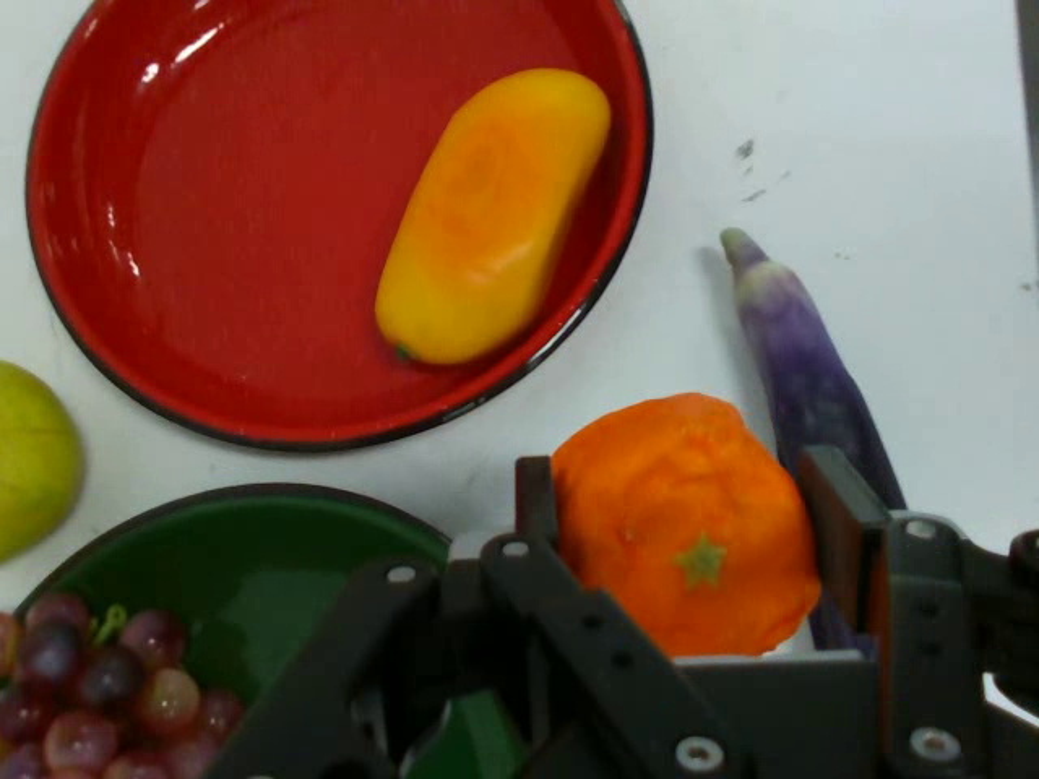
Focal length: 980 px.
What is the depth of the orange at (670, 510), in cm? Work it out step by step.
Actual size ~ 5.4 cm
Opposite edges: (598, 419), (776, 644)
Size in pixels = sqrt((776 - 598)**2 + (644 - 419)**2) = 287 px
Depth = focal length * actual size / size in pixels = 980 * 5.4 / 287 = 18.4 cm
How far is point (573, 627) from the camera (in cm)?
11.3
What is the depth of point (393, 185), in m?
0.397
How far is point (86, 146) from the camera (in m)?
0.394
